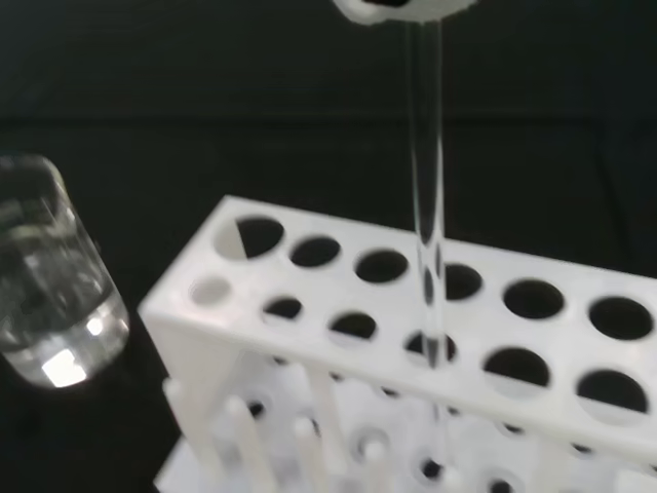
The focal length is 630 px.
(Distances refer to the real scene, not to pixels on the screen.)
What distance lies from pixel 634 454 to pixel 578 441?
15mm

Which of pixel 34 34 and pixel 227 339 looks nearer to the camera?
pixel 227 339

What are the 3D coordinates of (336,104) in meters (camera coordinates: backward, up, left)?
(-0.498, 0.114, -0.004)

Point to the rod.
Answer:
(426,196)

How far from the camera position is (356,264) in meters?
0.249

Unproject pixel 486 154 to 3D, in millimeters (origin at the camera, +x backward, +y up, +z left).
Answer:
(-431, 64, -106)

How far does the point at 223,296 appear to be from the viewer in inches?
9.93

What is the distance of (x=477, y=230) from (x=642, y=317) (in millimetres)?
101

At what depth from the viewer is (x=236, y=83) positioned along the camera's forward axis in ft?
1.763

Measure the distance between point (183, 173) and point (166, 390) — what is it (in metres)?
0.249

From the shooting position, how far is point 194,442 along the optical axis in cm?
25.8

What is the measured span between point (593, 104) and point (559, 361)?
0.315 m

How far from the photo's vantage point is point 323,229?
0.863ft

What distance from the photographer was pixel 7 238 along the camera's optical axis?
26.8cm

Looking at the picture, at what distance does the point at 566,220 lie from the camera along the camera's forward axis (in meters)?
0.377

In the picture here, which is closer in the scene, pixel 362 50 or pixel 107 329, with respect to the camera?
pixel 107 329

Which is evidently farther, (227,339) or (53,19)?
(53,19)

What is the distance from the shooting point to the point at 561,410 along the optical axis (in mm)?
191
